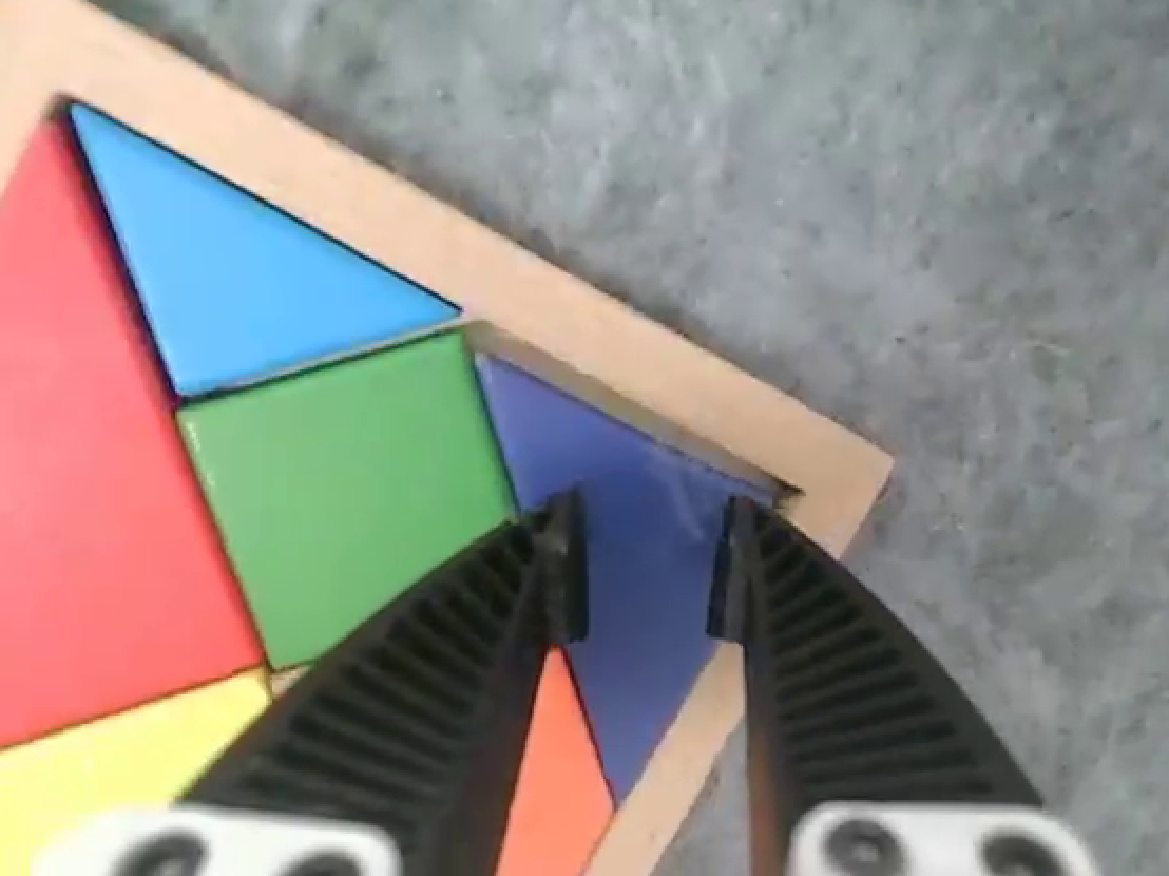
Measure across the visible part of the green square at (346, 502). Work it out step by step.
True size ≈ 3.5 cm
Edges: (224, 540), (496, 458)
Size in pixels = √((496 - 224)² + (540 - 458)²) = 284 px
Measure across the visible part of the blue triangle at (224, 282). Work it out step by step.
True size ≈ 2.4 cm
Edges: (171, 381), (267, 205)
Size in pixels = √((267 - 171)² + (381 - 205)²) = 200 px
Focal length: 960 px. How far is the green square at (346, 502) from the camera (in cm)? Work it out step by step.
Depth = focal length × true size / size in pixels = 960 × 3.5 / 284 = 11.8 cm
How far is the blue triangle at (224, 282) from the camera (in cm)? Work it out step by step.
Depth = focal length × true size / size in pixels = 960 × 2.4 / 200 = 11.5 cm
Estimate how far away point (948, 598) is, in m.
0.147
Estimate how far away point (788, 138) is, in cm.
13.0
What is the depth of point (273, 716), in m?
0.086
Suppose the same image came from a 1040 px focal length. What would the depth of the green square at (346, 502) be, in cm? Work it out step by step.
Depth = focal length × true size / size in pixels = 1040 × 3.5 / 284 = 12.8 cm
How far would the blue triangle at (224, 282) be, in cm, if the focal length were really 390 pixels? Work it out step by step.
Depth = focal length × true size / size in pixels = 390 × 2.4 / 200 = 4.7 cm
